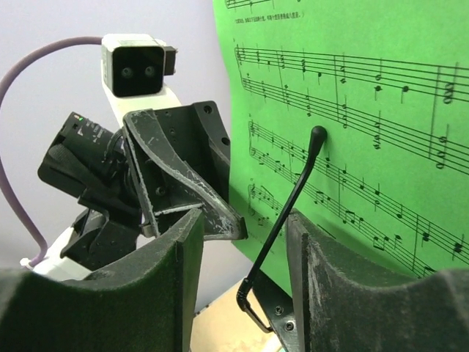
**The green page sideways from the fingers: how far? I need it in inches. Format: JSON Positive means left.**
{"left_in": -1.8}

